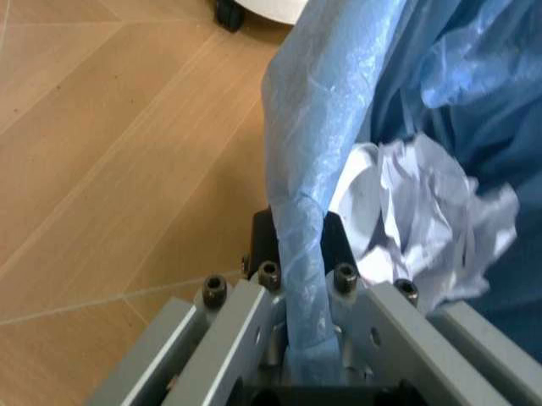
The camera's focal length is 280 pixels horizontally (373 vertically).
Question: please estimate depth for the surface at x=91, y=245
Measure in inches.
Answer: The surface at x=91, y=245 sits about 15.1 in away.

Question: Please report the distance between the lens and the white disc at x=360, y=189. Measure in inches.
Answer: Depth: 7.1 in.

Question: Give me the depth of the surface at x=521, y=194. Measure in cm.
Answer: 17.1 cm from the camera.

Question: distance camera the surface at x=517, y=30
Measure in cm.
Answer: It's roughly 14.6 cm from the lens.

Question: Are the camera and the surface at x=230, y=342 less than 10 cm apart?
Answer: yes

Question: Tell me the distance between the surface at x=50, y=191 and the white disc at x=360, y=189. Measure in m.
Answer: Somewhere around 0.441 m.

